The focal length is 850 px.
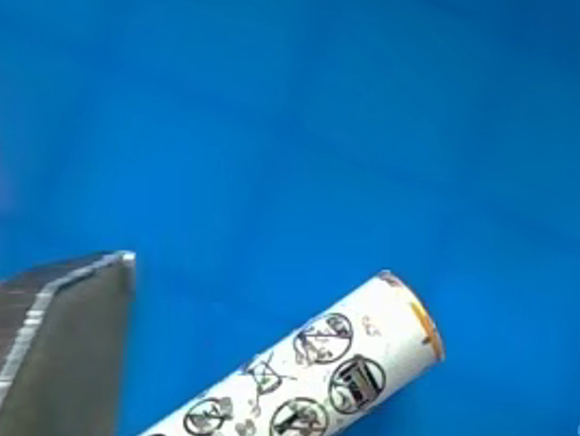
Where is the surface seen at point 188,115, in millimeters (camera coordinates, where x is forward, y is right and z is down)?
(138, -16, -16)

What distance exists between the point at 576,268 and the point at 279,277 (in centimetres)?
5.2

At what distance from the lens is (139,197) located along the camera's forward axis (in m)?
0.135

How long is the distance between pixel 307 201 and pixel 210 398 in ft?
0.117

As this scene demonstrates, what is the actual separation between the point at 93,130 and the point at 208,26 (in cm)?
2.5

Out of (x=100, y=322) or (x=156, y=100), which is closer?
(x=100, y=322)

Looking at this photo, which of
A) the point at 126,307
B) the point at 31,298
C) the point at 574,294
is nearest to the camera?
the point at 31,298

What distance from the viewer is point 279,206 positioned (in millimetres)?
139

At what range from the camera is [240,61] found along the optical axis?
0.141 m

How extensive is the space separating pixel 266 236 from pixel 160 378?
28 mm

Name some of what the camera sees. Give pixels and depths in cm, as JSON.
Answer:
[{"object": "battery", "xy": [272, 402], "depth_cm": 12.5}]

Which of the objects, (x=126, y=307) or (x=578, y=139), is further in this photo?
(x=578, y=139)

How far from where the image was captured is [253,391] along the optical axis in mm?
126

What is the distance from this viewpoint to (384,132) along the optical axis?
0.472 feet

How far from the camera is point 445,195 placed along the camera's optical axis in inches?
5.67

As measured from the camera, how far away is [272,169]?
14.0 centimetres

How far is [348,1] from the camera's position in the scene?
14.5cm

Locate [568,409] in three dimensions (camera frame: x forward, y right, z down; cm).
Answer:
(14.0, 4.7, 3.2)
